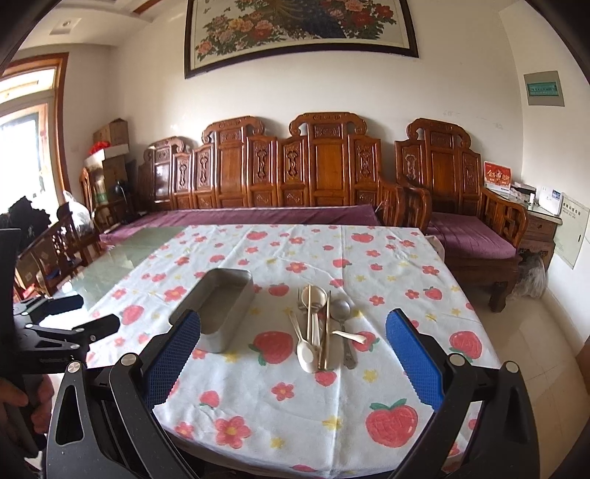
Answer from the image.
The spot at pixel (258, 413) appears at a camera distance of twenty-seven centimetres.
The picture puts the spot at pixel (155, 209) at a depth of one hundred seventy-seven centimetres.
Measured in 3D, the distance from the spot at pixel (293, 139) to the spot at pixel (469, 140) is one hundred twenty-nine centimetres.
Along the camera's viewing axis, the spot at pixel (277, 168) is one hundred forty-eight centimetres out.
The spot at pixel (293, 139) is at a depth of one hundred forty-two centimetres.
